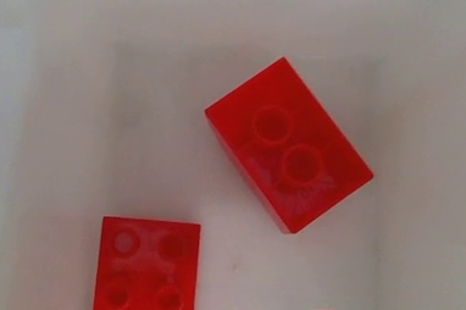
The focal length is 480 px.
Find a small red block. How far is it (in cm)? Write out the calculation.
Location: (148, 258)
Opposite edges: (96, 274), (196, 282)
Span in the image = sqrt((196 - 96)^2 + (282 - 274)^2) = 100 px
True span ≈ 3.2 cm
Distance from the camera = focal length * true span / span in the image = 480 * 3.2 / 100 = 15.4 cm
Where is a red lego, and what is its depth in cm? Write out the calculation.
Location: (281, 138)
Opposite edges: (241, 85), (331, 206)
Span in the image = sqrt((331 - 241)^2 + (206 - 85)^2) = 151 px
True span ≈ 4.7 cm
Distance from the camera = focal length * true span / span in the image = 480 * 4.7 / 151 = 14.9 cm
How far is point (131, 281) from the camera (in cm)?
15.1
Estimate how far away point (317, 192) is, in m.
0.149
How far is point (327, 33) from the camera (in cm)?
16.3
